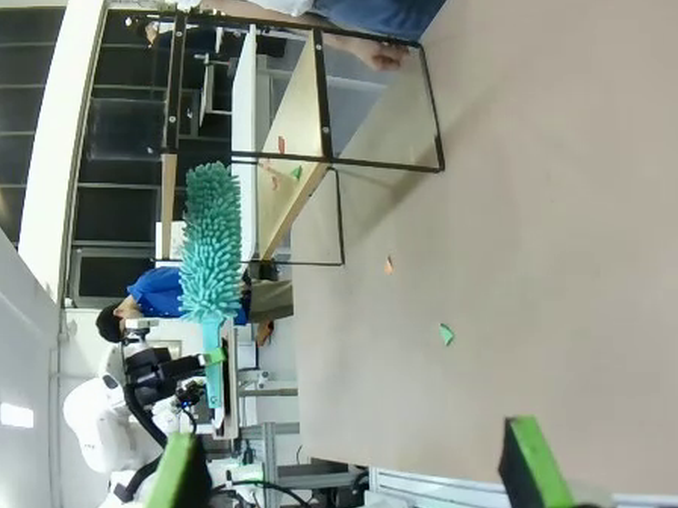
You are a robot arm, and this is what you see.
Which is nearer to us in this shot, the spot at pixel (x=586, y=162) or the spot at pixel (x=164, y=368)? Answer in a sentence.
The spot at pixel (x=586, y=162) is in front.

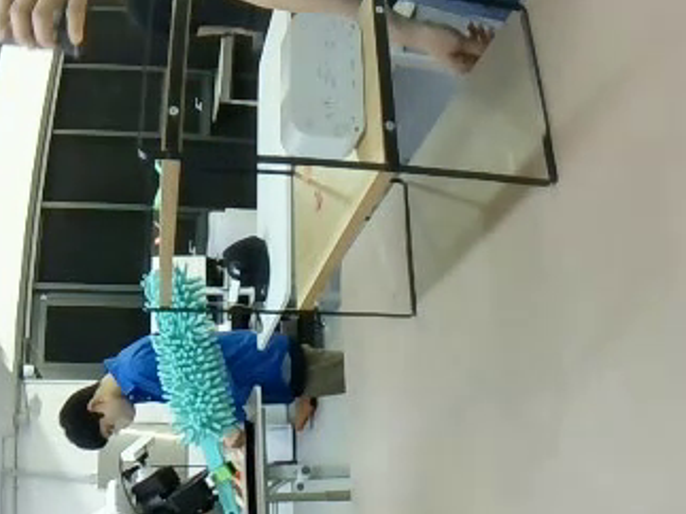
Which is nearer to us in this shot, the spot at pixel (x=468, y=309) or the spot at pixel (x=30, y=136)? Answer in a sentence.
The spot at pixel (x=468, y=309) is in front.

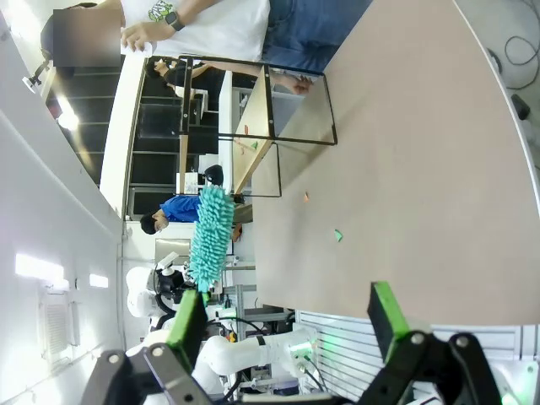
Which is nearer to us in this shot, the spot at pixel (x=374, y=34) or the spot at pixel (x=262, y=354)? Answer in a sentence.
The spot at pixel (x=374, y=34) is in front.

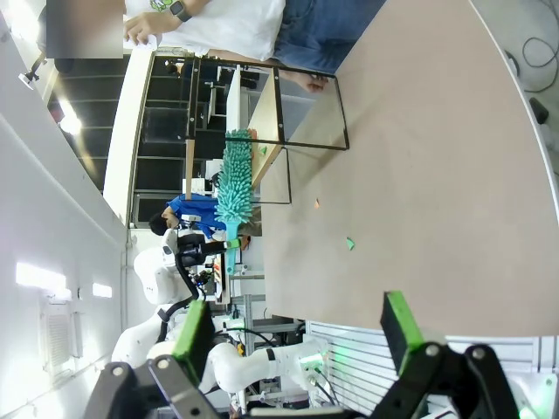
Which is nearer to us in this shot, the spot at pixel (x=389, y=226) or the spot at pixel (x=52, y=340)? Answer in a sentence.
The spot at pixel (x=389, y=226) is in front.

